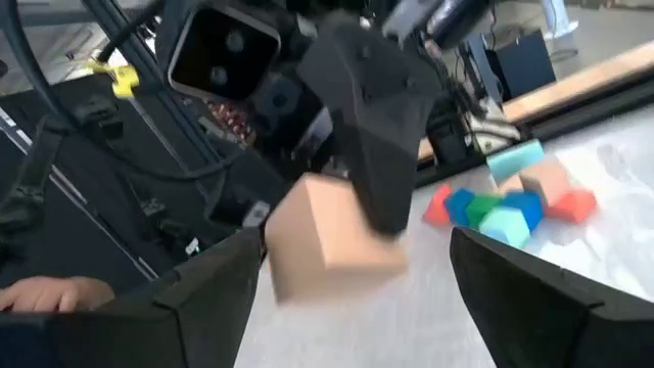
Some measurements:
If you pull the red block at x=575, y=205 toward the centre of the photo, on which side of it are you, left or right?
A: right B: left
B
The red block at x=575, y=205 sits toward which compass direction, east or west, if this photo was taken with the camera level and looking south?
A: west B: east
A
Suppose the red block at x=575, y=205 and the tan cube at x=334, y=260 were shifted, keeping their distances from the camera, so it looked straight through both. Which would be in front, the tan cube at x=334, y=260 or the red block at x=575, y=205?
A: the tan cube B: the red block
A
